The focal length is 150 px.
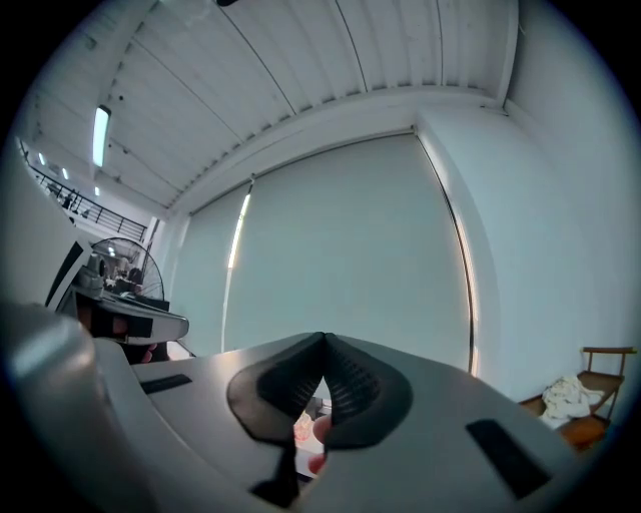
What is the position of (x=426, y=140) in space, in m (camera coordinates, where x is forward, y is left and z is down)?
(1.054, -0.981, -1.098)

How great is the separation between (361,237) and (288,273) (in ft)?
2.102

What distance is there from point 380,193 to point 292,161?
1.219 meters

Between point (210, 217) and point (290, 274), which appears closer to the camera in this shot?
point (290, 274)

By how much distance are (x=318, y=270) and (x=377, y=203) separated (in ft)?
2.271

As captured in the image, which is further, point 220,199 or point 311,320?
point 220,199

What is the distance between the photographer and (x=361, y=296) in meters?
0.974

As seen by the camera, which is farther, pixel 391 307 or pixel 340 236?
pixel 340 236

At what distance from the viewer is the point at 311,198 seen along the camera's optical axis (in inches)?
54.62

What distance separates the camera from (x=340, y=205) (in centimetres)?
124.5

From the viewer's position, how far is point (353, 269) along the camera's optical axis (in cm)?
104.8

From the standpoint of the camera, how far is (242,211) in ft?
5.833

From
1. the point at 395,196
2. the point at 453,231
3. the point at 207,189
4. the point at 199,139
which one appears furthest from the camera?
the point at 207,189

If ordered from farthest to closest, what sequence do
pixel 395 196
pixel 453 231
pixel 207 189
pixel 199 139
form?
pixel 207 189
pixel 199 139
pixel 395 196
pixel 453 231

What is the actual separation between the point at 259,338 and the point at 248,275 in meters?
0.605

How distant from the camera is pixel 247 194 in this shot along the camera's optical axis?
1862 mm

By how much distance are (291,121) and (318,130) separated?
37.8 centimetres

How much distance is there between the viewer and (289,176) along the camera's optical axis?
5.343 feet

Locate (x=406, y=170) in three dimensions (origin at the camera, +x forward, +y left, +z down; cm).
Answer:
(111.1, -72.5, -74.4)

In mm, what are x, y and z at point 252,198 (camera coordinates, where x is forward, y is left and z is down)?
(1781, 891, -746)

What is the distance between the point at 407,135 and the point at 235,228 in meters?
2.230

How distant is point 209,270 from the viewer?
1719 mm

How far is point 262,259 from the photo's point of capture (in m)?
1.392
